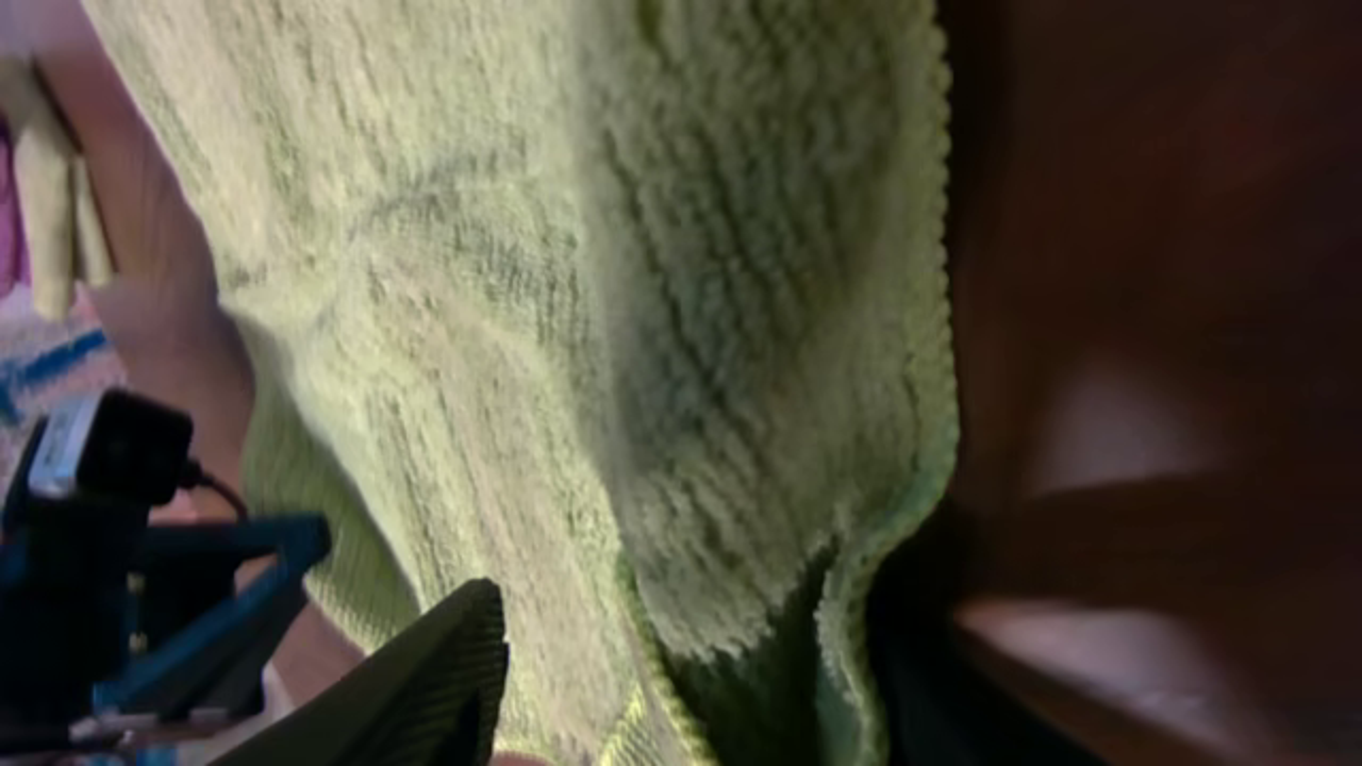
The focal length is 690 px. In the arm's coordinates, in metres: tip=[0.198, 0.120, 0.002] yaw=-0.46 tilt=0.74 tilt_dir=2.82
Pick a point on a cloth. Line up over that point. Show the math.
Cloth: pixel (703, 288)
Where the gripper would land: (711, 599)
Error right in the picture: about -0.004 m
Error up in the picture: about 0.047 m
Picture right, in the arm's axes = (cos(yaw), sin(yaw)) = (cos(-0.46), sin(-0.46)) = (0.896, -0.444)
Picture up, in the arm's axes = (-sin(yaw), cos(yaw)) = (0.444, 0.896)
Move = error right * picture right + error up * picture up = -0.004 * (0.896, -0.444) + 0.047 * (0.444, 0.896) = (0.017, 0.044) m
New position = tip + move = (0.198, 0.120) + (0.017, 0.044) = (0.215, 0.164) m
Distance to move = sqrt(0.017^2 + 0.044^2) = 0.047 m
Already lined up (within 0.02 m)? 0.047 >= 0.02, so no
